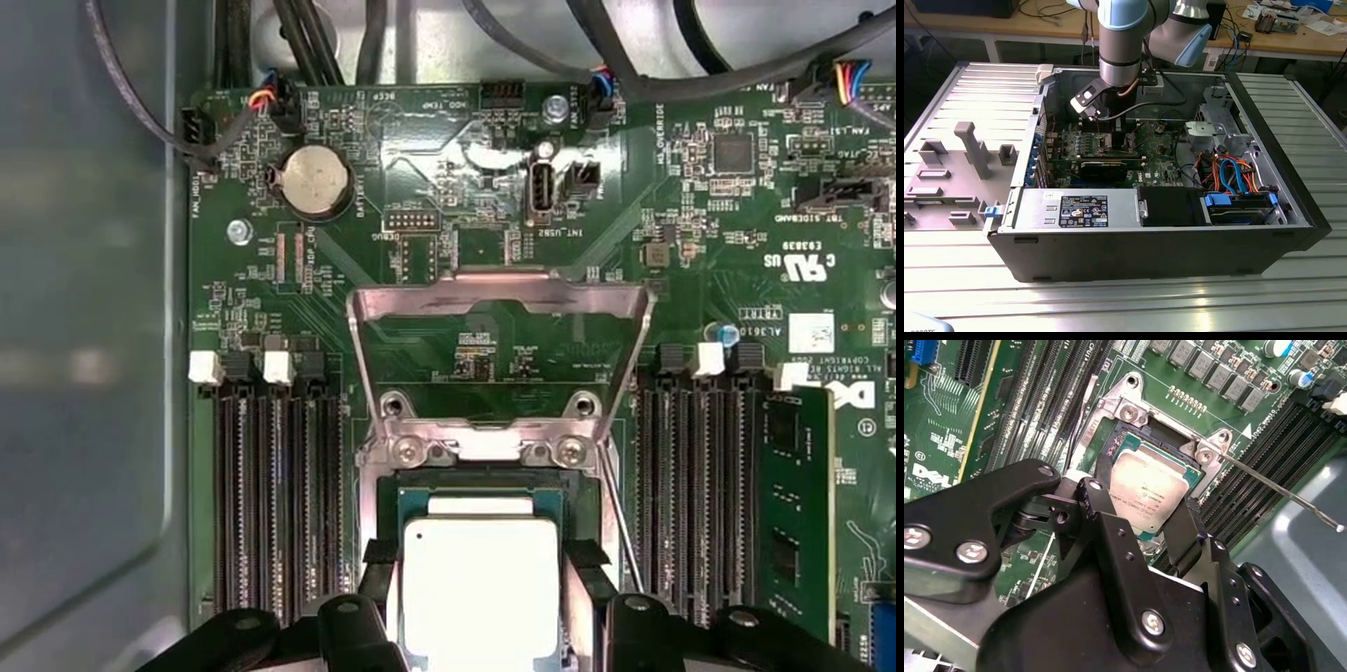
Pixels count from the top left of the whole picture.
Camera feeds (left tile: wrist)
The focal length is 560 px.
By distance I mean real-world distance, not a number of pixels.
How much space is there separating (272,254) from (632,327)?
109 mm

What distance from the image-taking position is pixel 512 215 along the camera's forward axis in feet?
0.537

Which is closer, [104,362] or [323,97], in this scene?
[104,362]

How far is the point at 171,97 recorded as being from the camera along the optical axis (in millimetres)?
160

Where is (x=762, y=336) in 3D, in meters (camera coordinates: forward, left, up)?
(0.161, -0.092, 0.002)

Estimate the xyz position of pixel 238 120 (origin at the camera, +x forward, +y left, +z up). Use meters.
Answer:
(0.149, 0.057, 0.060)

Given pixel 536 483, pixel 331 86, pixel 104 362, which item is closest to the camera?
pixel 104 362

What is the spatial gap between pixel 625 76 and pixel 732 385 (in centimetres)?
8.8

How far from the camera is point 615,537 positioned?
160 mm

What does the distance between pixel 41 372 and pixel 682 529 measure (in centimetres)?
16.5

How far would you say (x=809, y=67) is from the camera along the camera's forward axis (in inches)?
5.98

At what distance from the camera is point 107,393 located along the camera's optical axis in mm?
133

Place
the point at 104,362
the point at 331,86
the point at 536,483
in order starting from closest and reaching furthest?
the point at 104,362, the point at 536,483, the point at 331,86

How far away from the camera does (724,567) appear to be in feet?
0.518

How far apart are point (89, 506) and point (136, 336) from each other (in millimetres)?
44

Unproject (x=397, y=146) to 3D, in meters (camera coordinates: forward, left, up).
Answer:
(0.165, 0.015, 0.059)

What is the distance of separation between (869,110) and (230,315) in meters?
0.186

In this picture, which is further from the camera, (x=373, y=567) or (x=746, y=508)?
(x=746, y=508)

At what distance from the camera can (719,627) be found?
0.103m

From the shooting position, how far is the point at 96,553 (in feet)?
0.421

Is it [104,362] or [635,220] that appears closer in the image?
[104,362]

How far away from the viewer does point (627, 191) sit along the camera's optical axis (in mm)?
163

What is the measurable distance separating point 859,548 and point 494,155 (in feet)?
0.514
